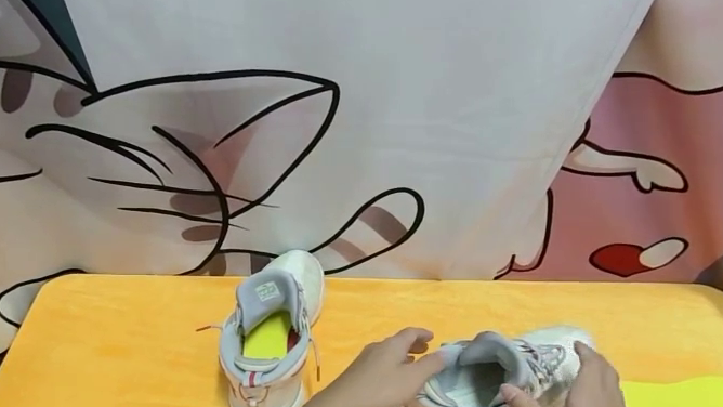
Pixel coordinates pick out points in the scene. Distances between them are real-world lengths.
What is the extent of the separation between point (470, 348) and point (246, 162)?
344mm

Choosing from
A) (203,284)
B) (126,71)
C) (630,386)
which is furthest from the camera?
(203,284)

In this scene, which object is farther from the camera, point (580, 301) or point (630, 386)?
point (580, 301)

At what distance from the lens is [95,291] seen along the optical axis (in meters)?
0.688

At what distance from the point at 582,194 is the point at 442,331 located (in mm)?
254

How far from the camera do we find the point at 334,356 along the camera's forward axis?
0.655 metres

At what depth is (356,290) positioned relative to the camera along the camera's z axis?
0.742 m

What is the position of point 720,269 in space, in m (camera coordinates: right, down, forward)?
(0.464, 0.100, 0.728)

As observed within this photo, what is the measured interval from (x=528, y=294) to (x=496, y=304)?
47 mm

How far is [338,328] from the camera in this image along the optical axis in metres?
0.692

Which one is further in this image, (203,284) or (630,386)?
(203,284)

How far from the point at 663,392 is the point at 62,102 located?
0.779m

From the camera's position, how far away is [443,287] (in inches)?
29.46

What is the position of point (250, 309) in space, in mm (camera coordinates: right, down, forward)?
(-129, 135, 567)

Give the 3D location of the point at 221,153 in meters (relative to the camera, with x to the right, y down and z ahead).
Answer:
(-0.162, -0.064, 0.583)

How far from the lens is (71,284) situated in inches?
27.61

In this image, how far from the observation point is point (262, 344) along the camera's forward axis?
597 millimetres

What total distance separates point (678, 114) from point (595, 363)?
0.976 feet

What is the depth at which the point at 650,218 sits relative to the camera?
700 mm

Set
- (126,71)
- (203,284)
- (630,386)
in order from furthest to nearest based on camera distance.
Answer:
1. (203,284)
2. (630,386)
3. (126,71)

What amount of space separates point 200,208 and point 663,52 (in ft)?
1.689

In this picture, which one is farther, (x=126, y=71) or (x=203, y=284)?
(x=203, y=284)

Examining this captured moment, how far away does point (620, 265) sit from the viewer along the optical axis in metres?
0.760
